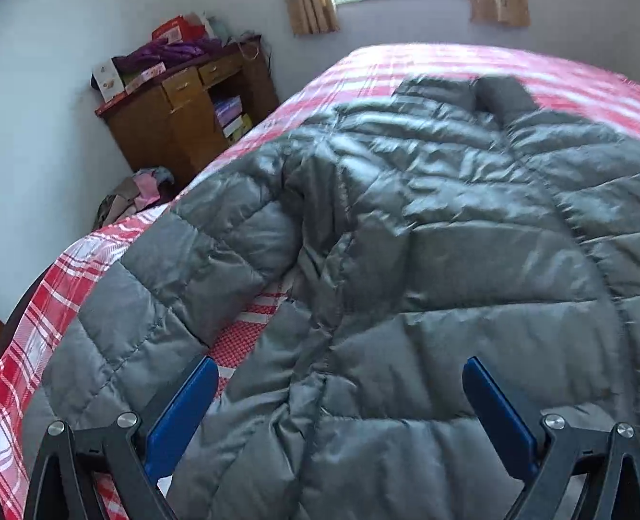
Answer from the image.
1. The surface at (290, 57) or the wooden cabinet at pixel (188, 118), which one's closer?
wooden cabinet at pixel (188, 118)
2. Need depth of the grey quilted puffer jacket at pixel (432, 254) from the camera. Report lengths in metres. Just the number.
0.16
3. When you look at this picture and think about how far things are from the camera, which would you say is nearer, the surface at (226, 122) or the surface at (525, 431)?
surface at (525, 431)
